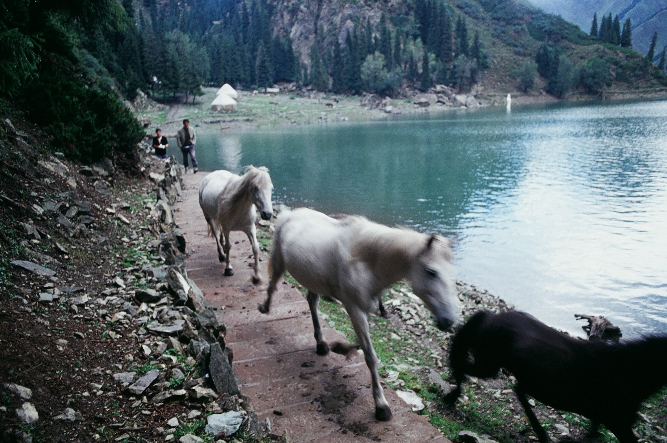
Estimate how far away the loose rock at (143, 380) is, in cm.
361.3
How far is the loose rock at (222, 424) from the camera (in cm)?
331.6
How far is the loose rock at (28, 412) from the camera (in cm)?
277.1
